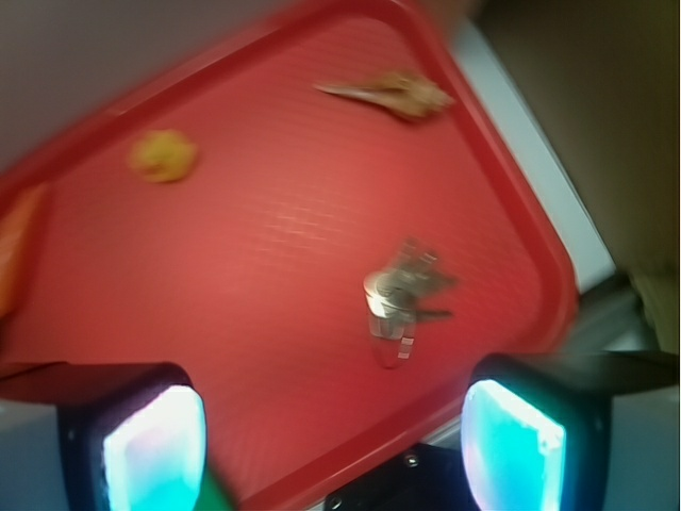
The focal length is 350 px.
measured distance the silver keys at column 398, row 298 to the red tray at column 266, row 286 (inches) ... 3.5
sensor-to-spot at column 428, row 317 distance (inches) ... 9.4
the spot at column 209, row 193 camera distance (inches) ... 9.2
the silver keys at column 398, row 298 depth from viewpoint (inches) ... 9.3
the red tray at column 266, row 286 camera range (inches) ... 9.3
the spot at column 265, row 229 depth (inches) ... 9.3
